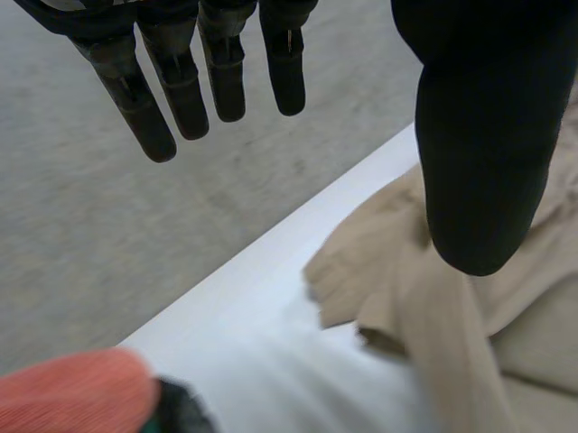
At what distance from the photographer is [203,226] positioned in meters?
0.664

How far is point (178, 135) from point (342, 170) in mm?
364

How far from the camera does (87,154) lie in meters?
0.570

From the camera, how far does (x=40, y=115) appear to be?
53.8cm

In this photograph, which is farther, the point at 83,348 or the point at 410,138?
the point at 410,138

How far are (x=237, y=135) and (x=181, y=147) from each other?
109 mm

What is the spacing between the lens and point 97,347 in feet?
1.936

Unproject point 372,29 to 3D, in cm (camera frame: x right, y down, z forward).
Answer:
(19.3, -44.6, 82.4)

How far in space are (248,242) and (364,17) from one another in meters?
0.580

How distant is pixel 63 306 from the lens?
56.6 cm

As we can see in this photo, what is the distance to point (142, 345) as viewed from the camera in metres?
0.567

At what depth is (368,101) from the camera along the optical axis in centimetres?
82.9

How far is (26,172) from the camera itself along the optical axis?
53.3 cm

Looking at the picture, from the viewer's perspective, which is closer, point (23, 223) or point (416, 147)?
point (23, 223)

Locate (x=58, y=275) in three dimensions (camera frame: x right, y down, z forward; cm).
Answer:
(-36.9, 9.0, 56.0)

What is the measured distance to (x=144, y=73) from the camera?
1.980 ft

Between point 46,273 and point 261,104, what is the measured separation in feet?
1.571

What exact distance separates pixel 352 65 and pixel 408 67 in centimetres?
17.7

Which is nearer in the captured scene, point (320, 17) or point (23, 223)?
point (23, 223)

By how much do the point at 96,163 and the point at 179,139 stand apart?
0.466 feet

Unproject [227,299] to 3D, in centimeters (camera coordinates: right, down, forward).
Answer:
(-9.7, 12.3, 54.8)
